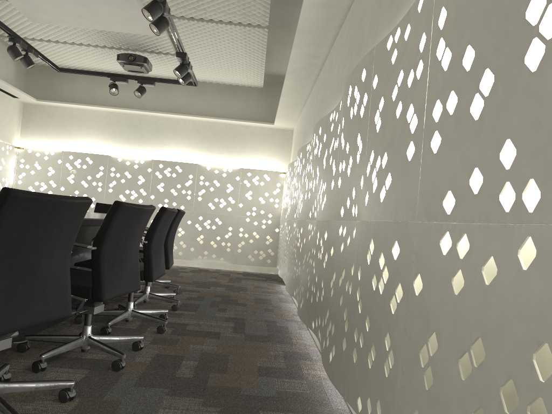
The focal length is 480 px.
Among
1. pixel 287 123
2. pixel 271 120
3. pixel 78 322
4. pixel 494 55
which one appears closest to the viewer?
pixel 494 55

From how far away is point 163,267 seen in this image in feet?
10.2

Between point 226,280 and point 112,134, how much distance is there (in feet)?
8.82

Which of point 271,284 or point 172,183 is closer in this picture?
point 271,284

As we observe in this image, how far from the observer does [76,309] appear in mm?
2198

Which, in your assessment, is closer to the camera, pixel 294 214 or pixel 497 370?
pixel 497 370

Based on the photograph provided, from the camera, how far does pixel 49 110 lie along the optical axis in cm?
653

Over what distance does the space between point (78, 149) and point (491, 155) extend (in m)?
6.51

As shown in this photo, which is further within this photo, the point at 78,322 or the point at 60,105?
the point at 60,105

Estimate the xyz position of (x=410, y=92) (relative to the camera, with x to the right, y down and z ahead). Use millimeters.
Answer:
(366, -312, 1302)

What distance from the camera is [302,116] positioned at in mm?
5399

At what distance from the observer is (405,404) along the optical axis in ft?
3.66

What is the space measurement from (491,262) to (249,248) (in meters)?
5.62

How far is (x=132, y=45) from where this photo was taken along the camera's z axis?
17.0ft

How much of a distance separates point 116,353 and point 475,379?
5.71 feet

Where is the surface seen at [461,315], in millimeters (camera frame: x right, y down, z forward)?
(347, 203, 897)

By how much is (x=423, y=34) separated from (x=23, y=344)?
2.17 metres

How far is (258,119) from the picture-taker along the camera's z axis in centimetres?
667

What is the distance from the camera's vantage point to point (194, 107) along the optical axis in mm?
6629

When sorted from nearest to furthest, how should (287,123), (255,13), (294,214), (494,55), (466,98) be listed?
(494,55) < (466,98) < (255,13) < (294,214) < (287,123)

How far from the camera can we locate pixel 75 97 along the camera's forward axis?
21.5ft

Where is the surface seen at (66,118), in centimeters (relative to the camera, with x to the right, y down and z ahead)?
(-287, -121, 654)

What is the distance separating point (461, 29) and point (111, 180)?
6011 mm
